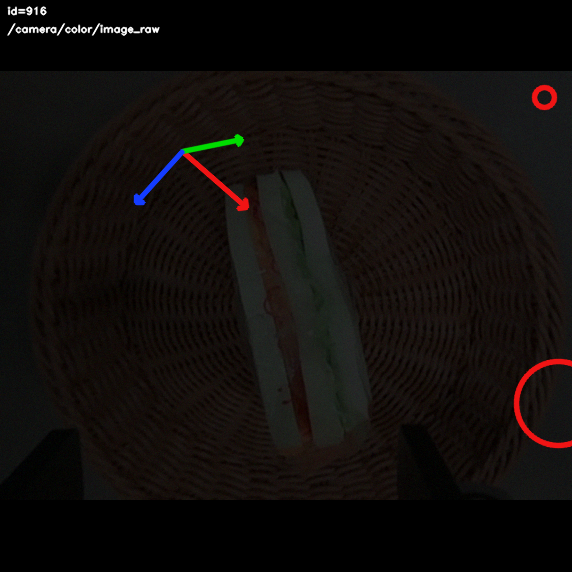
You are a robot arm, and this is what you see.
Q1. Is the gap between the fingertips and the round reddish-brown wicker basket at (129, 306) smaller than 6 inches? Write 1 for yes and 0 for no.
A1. 0

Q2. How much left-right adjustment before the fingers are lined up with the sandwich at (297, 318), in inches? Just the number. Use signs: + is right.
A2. 0.2

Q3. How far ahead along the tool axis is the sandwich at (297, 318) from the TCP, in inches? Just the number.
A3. 3.4

